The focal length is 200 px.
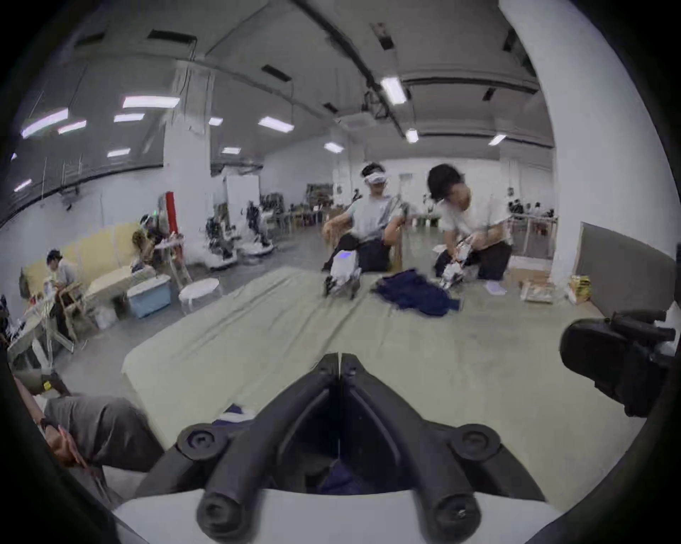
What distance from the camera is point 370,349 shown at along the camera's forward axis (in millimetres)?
535

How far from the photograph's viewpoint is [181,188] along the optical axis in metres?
2.971

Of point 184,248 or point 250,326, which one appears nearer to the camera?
point 250,326

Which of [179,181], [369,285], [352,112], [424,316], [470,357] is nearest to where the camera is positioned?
[470,357]

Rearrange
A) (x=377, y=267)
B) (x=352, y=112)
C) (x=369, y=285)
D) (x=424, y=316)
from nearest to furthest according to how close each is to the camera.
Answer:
(x=424, y=316) < (x=369, y=285) < (x=377, y=267) < (x=352, y=112)

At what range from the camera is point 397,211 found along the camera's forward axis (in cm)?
151.7

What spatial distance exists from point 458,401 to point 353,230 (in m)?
1.326

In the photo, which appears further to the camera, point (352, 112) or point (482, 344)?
point (352, 112)

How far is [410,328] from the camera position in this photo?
1.987 ft

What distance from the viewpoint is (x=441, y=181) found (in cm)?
93.5

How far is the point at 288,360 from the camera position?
20.16 inches

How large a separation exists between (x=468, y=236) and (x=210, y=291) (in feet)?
5.378

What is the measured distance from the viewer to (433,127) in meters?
6.673

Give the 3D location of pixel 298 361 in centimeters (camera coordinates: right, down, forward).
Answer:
(-11.5, 24.2, 50.6)

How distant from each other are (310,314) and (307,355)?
224 mm

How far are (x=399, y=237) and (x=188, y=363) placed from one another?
4.644ft

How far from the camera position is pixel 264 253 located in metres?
3.859

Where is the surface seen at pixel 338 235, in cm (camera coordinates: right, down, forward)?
(-1.9, -29.7, 158.2)

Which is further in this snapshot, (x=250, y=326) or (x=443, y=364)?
(x=250, y=326)

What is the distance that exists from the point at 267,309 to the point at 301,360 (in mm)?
360

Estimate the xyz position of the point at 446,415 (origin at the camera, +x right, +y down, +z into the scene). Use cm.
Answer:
(21.2, 28.7, 30.2)

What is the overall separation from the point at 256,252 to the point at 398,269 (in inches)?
120.60

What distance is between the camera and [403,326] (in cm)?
62.4
